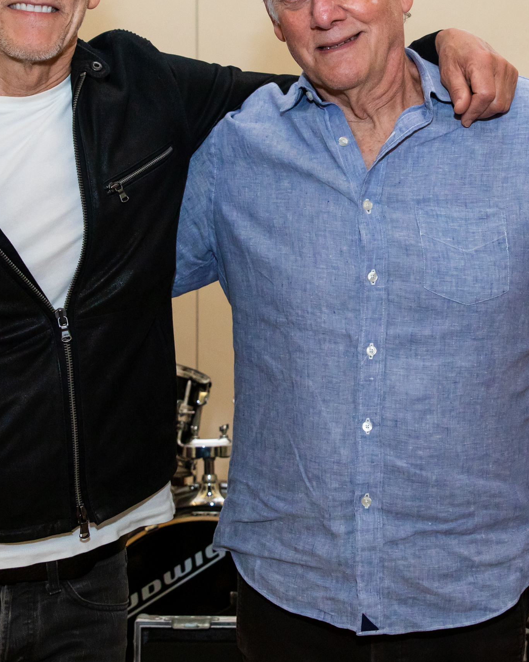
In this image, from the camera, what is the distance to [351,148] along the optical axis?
4.52 ft

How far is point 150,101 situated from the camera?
1.47 m

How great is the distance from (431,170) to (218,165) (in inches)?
13.0

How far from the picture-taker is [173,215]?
1.47 metres

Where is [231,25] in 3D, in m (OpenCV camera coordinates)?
(-0.12, -1.19, 3.73)

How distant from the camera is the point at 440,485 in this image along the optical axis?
4.46ft

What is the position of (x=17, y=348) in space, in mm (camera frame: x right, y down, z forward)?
(-334, 24, 1317)

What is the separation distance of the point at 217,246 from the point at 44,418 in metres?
0.39

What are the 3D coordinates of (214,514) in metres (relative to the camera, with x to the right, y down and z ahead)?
(-0.13, 0.46, 2.55)

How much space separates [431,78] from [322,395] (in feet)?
1.61

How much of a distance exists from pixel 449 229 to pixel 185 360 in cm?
263

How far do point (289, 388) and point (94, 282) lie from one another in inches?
12.1

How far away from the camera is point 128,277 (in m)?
1.37

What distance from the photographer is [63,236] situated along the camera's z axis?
135 cm

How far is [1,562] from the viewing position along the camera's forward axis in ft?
4.41

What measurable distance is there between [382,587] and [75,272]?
59cm

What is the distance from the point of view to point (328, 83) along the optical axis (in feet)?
4.49

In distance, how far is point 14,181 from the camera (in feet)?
4.43
